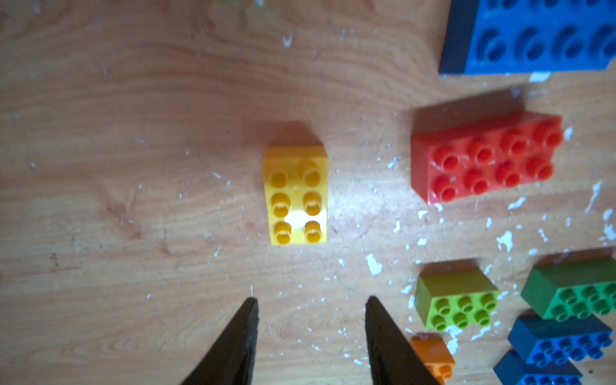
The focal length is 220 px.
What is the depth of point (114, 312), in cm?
16.0
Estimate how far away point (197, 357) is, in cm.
19.0
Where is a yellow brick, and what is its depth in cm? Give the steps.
Pixel: (296, 167)
Opposite edges: (265, 196), (327, 194)
Span in pixels = √((327 − 265)² + (196 − 194)²) = 62 px
Actual span ≈ 3.1 cm
Depth = focal length × actual span ÷ span in pixels = 220 × 3.1 ÷ 62 = 11.0 cm
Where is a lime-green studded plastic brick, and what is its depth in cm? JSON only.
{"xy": [454, 297], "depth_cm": 15.1}
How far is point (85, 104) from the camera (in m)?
0.102
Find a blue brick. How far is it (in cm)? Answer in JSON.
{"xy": [505, 36], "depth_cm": 8.6}
